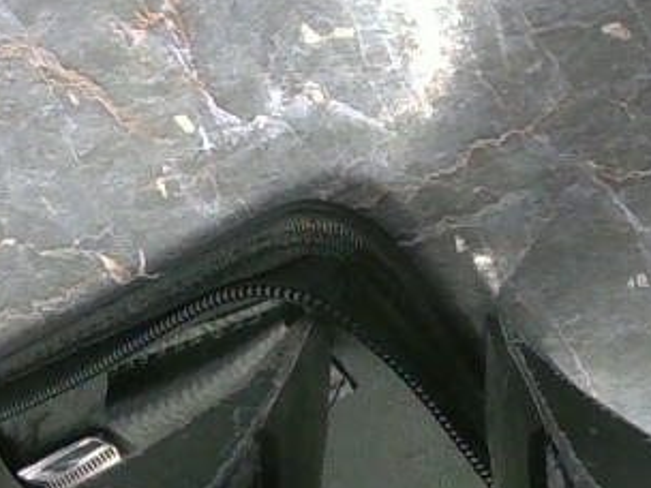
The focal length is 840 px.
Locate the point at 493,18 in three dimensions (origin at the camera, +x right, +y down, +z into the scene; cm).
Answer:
(2.5, -3.3, 12.0)

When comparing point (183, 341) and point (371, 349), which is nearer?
point (371, 349)

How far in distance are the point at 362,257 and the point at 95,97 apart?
0.058 m

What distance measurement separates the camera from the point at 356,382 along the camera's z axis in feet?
0.521

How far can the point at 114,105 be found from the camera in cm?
15.6

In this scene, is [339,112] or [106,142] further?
[106,142]

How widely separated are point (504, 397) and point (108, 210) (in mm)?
92

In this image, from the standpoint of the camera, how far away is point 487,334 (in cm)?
13.9

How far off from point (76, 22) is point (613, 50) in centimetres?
9.2

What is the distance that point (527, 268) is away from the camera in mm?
140

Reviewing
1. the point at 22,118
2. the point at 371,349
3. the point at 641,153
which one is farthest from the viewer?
the point at 22,118

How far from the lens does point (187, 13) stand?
0.140m

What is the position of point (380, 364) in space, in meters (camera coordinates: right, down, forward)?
(0.010, 0.022, 0.155)

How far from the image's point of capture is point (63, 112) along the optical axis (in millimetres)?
162

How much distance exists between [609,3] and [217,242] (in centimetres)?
8.5

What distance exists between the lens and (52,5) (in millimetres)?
150

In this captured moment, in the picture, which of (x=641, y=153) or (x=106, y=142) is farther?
(x=106, y=142)

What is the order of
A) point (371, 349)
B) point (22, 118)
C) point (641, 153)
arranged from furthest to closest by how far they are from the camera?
point (22, 118) → point (371, 349) → point (641, 153)

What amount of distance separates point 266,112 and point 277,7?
0.019m

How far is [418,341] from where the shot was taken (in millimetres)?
147

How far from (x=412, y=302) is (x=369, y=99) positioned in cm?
3.7

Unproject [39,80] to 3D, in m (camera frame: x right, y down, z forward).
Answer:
(-0.052, -0.030, 0.160)

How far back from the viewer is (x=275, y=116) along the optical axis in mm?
144
